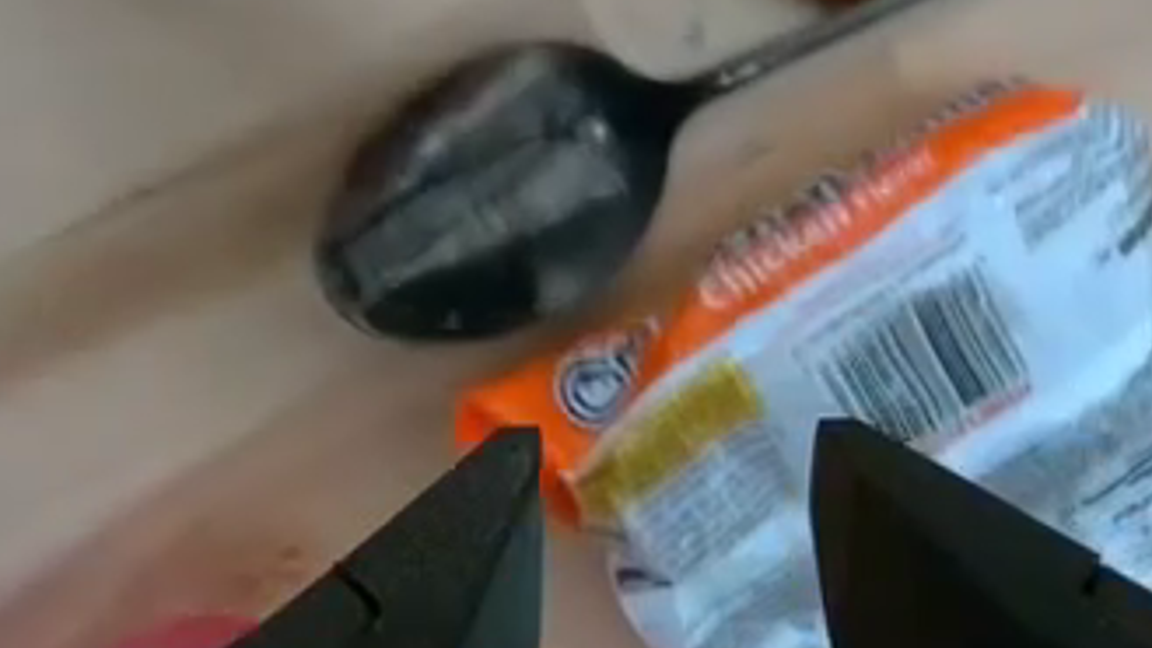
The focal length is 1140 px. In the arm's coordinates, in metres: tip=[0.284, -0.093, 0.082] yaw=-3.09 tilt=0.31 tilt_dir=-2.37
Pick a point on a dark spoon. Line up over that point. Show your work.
Dark spoon: at (498, 204)
Spot straight below the gripper: (530, 320)
Gap right in the image ≈ -0.006 m
Gap up in the image ≈ 0.019 m
Image right, in the arm's axes = (cos(yaw), sin(yaw)) = (cos(-3.09), sin(-3.09)) = (-0.999, -0.052)
Image up, in the arm's axes = (-sin(yaw), cos(yaw)) = (0.052, -0.999)
Move = gap right · image right + gap up · image up = -0.006 · (-0.999, -0.052) + 0.019 · (0.052, -0.999) = (0.007, -0.019) m
Target = tip + move = (0.284, -0.093) + (0.007, -0.019) = (0.291, -0.112) m
Length of the move = √(0.007² + (-0.019)²) = 0.02025 m
Lined up already (within 0.02 m)? 0.02025 ≥ 0.02, so no
